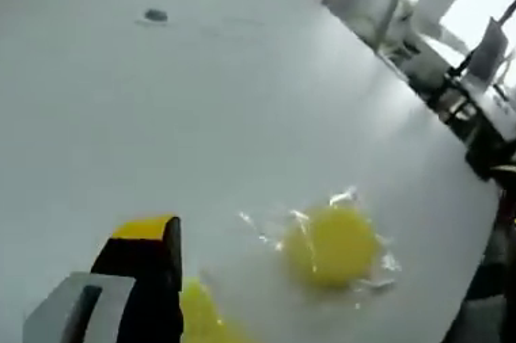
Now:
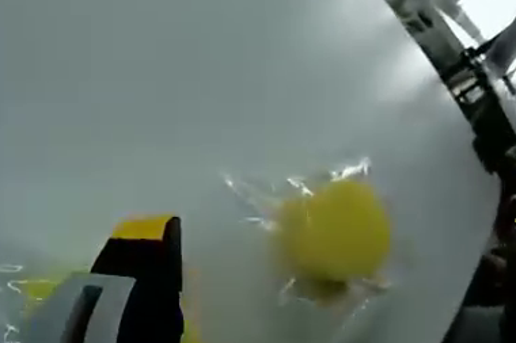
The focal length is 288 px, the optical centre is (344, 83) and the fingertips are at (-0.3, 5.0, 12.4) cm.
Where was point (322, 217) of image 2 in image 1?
[316, 234]
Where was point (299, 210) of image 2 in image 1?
[298, 231]
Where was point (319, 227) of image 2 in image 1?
[314, 240]
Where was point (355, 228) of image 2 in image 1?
[343, 239]
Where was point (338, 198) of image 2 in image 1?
[328, 218]
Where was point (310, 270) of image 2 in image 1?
[312, 278]
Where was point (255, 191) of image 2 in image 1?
[265, 223]
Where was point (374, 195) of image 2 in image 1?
[357, 213]
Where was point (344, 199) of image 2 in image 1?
[332, 219]
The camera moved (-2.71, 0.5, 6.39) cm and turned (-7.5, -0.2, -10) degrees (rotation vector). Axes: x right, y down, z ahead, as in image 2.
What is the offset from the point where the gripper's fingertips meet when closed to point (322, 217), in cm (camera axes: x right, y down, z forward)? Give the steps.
Match in image 1: (316, 234)
Lens distortion: too large to triangulate
Depth ~ 16.8 cm
Right of the camera ~ -1.4 cm
Down from the camera ~ 8.5 cm
Offset = (right, down, depth) - fingertips = (-1.4, 8.5, 16.8) - (-0.3, 5.0, 12.4) = (-1.1, 3.5, 4.4) cm
Between the fingers? no
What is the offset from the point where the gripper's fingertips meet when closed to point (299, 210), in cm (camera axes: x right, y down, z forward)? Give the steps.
Match in image 1: (298, 231)
Lens distortion: too large to triangulate
Depth ~ 16.6 cm
Right of the camera ~ -2.8 cm
Down from the camera ~ 7.9 cm
Offset = (right, down, depth) - fingertips = (-2.8, 7.9, 16.6) - (-0.3, 5.0, 12.4) = (-2.5, 2.9, 4.2) cm
Between the fingers? no
